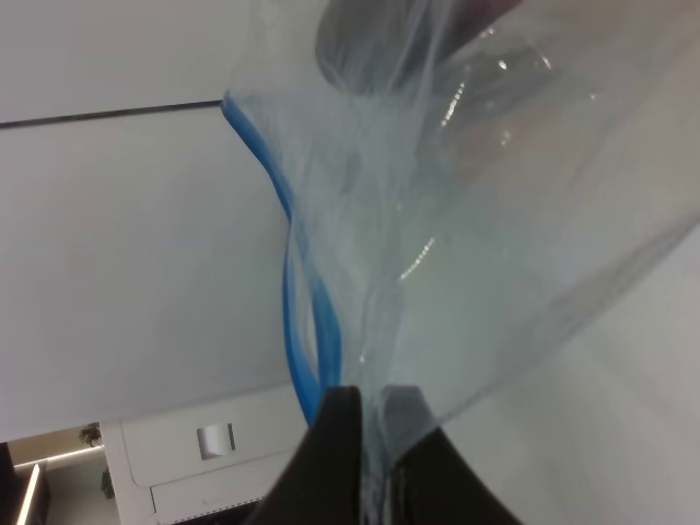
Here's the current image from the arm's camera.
> the depth at the spot at (654, 350), in inches?
That's 10.7 in.
> Say whether the spot at (602, 506) is located less than 30 in from the camera that shot this. Answer yes or no.
Yes
> Tell me how far into the scene the spot at (636, 382) sits, measured from the camera. (Unit: inches)
11.2 in.
